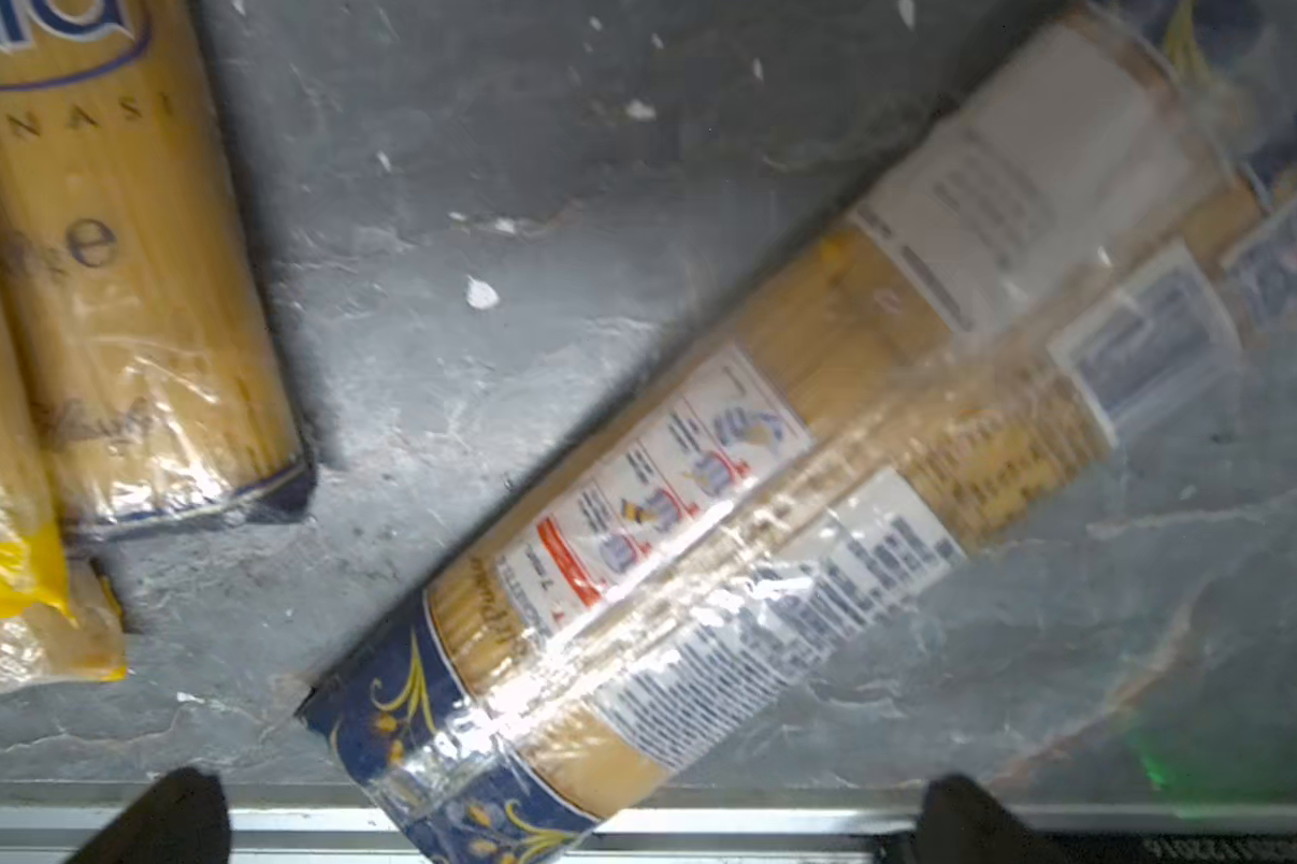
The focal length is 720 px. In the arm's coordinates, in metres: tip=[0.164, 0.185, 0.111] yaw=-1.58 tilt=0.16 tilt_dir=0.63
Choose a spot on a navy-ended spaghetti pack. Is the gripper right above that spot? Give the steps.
Navy-ended spaghetti pack: at (757, 474)
Going straight down, the gripper lands at: (599, 495)
Gap right in the image ≈ 0.035 m
Gap up in the image ≈ 0.009 m
Image right, in the arm's axes = (cos(yaw), sin(yaw)) = (cos(-1.58), sin(-1.58)) = (-0.009, -1.000)
Image up, in the arm's axes = (-sin(yaw), cos(yaw)) = (1.000, -0.009)
Move = gap right * image right + gap up * image up = 0.035 * (-0.009, -1.000) + 0.009 * (1.000, -0.009) = (0.009, -0.035) m
New position = tip + move = (0.164, 0.185) + (0.009, -0.035) = (0.173, 0.150) m
Length of the move = sqrt(0.009^2 + (-0.035)^2) = 0.036 m
Lined up (within 0.02 m)? 0.036 >= 0.02, so no
